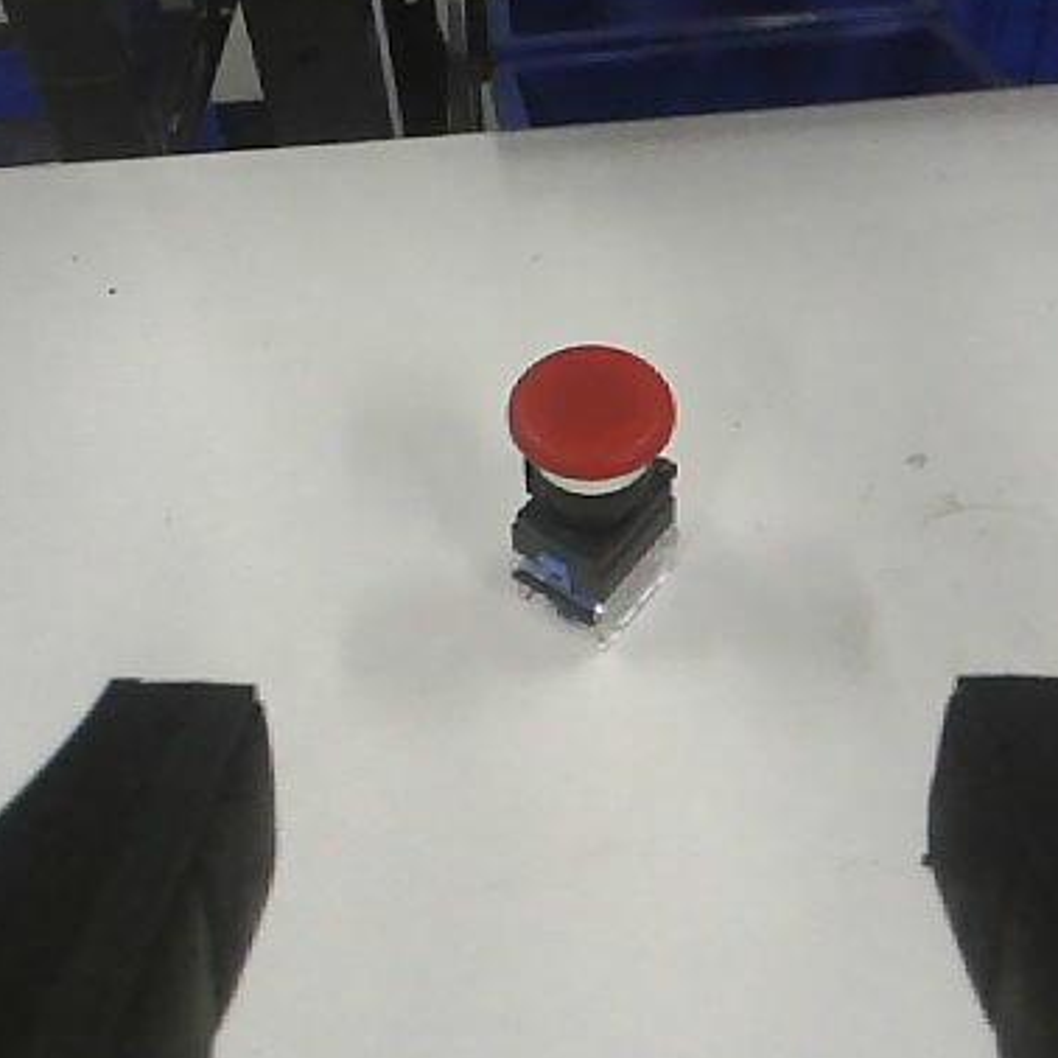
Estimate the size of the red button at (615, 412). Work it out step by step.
True size ≈ 3.7 cm
Edge pixels: (510, 412), (675, 412)
Apparent size = 675 - 510 = 165 px
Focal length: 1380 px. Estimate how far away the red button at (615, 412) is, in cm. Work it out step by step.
Depth = focal length × true size / apparent size = 1380 × 3.7 / 165 = 30.9 cm
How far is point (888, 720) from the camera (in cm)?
34.4
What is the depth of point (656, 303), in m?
0.441
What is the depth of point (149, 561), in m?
0.376
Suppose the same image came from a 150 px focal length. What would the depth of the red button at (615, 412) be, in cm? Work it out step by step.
Depth = focal length × true size / apparent size = 150 × 3.7 / 165 = 3.4 cm
